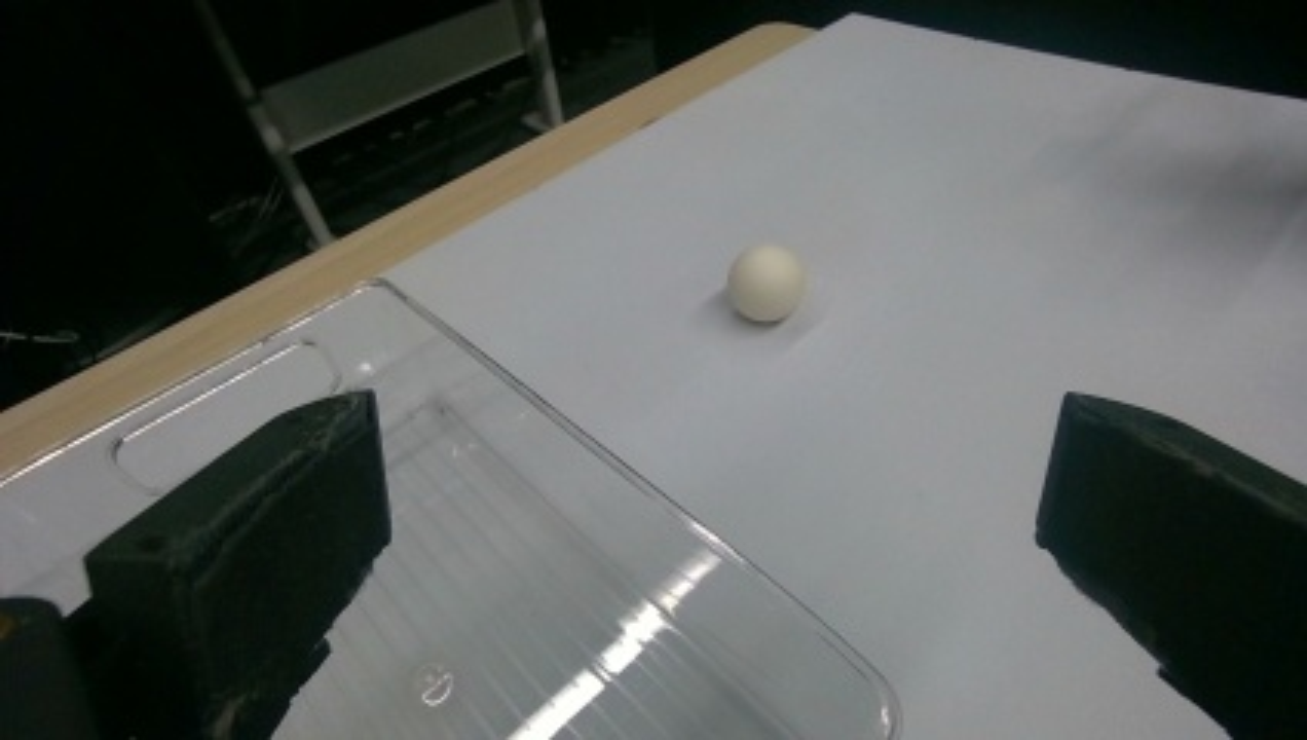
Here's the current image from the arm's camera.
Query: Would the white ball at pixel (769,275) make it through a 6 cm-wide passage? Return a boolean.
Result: true
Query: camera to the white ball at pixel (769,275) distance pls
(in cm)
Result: Maybe 33.6 cm.
